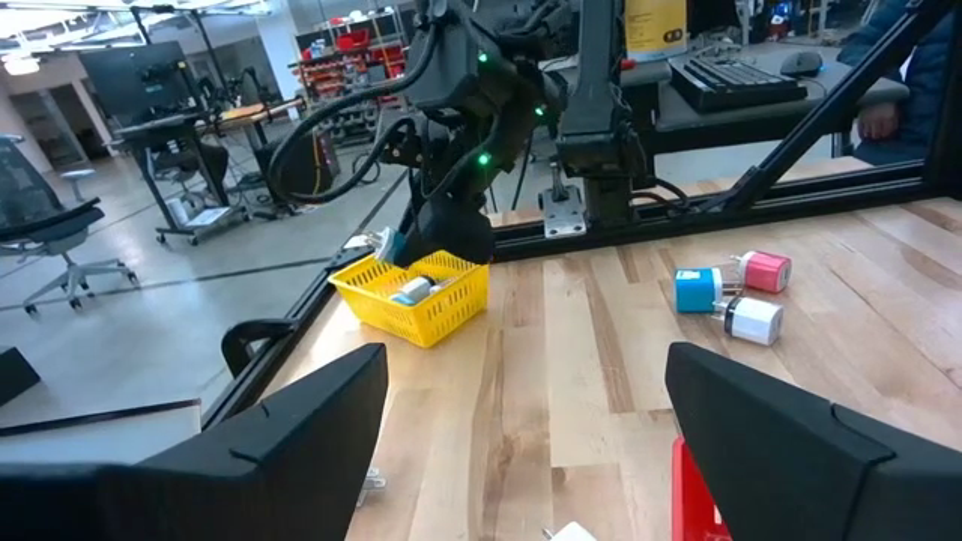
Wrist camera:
the blue-and-white plug adapter near (x=702, y=287) side relative to gripper (left/right) = right
the blue-and-white plug adapter near (x=702, y=287) depth (from camera) = 41.3cm
